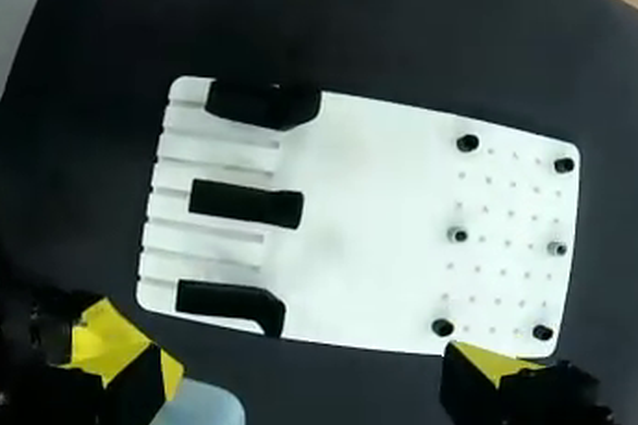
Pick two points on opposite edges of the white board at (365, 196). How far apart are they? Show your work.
True size ~ 15.7 cm
Opposite edges: (342, 345), (381, 102)
Size in pixels = sqrt((381 - 342)**2 + (345 - 102)**2) = 246 px
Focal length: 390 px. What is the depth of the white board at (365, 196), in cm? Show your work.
Depth = focal length * true size / size in pixels = 390 * 15.7 / 246 = 24.9 cm
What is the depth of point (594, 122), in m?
0.249
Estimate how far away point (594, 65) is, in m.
0.252
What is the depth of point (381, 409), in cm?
24.2
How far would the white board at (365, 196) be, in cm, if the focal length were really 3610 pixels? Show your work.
Depth = focal length * true size / size in pixels = 3610 * 15.7 / 246 = 230.4 cm
